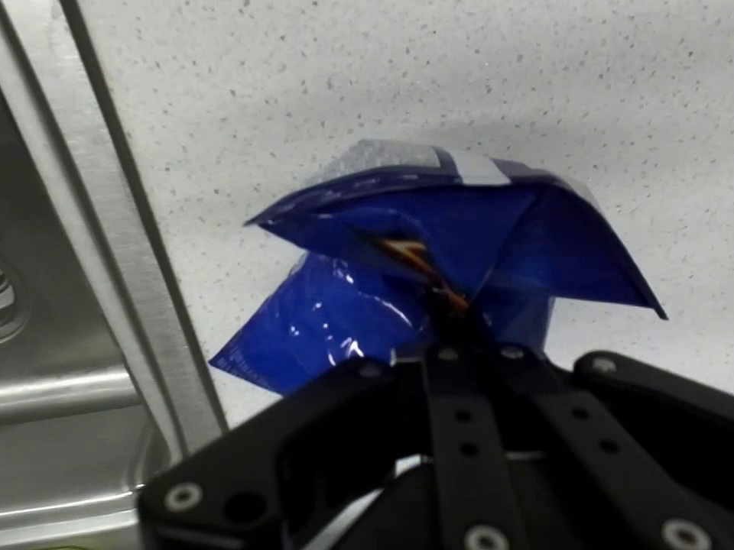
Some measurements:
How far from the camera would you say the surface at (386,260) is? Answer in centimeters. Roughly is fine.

15 cm

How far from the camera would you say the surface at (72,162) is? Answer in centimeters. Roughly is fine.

28 cm

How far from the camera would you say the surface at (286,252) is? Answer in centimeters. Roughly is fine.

32 cm

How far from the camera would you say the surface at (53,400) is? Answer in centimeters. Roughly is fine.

50 cm

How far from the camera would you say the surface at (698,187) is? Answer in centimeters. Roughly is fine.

33 cm

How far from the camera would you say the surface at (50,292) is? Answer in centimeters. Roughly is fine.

47 cm

